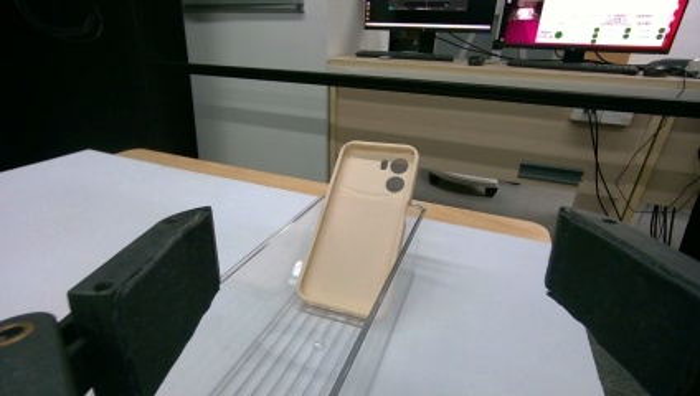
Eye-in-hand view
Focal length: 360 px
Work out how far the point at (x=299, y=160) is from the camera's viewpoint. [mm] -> 1741mm
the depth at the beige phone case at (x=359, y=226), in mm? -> 328mm
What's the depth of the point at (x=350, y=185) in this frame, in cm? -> 35.4cm
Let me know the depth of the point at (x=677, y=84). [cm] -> 110.5cm
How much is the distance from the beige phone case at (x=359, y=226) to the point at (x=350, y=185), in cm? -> 4.7cm
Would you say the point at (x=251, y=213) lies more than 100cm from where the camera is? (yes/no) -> no
